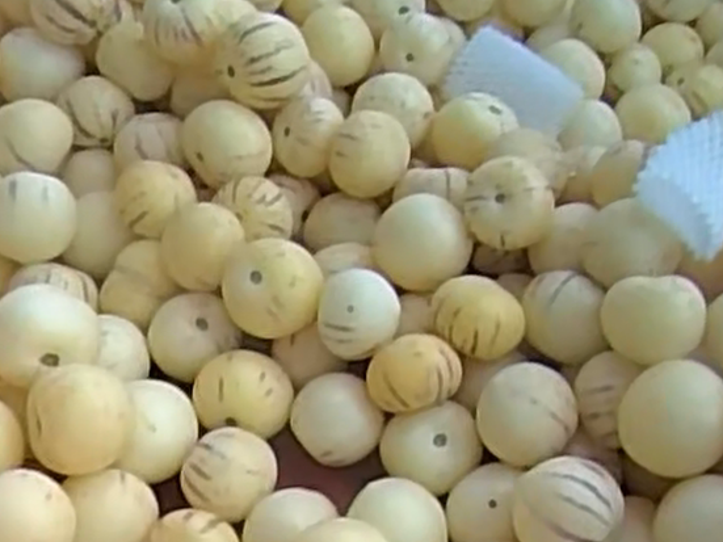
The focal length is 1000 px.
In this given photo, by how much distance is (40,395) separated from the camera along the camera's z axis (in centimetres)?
46.9

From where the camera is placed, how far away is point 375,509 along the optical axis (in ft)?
1.553

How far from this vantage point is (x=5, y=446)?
0.459 metres

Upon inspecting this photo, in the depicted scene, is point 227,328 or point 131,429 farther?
point 227,328

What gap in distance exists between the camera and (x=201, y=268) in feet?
1.795

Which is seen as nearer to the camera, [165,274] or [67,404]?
[67,404]

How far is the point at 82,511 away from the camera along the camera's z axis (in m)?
0.465

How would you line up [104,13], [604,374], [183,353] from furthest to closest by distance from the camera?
[104,13], [183,353], [604,374]

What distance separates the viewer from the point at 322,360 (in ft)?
1.777

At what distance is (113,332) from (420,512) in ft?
0.622

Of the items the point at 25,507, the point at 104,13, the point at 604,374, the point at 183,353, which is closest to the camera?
the point at 25,507

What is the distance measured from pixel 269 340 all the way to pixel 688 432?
222mm

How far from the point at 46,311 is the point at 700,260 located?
0.320 meters

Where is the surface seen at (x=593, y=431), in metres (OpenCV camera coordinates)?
(0.113, 0.078, 0.481)

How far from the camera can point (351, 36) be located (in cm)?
66.3

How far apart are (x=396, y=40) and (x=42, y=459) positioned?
357 mm

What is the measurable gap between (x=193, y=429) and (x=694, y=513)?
244mm

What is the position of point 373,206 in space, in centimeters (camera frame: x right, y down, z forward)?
(0.7, -3.8, 59.7)

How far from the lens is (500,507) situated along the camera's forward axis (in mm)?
472

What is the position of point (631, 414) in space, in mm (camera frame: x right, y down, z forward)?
(124, 66, 454)

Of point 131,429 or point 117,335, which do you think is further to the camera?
point 117,335

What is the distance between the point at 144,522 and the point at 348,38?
0.343 m

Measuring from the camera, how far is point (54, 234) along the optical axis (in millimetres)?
563
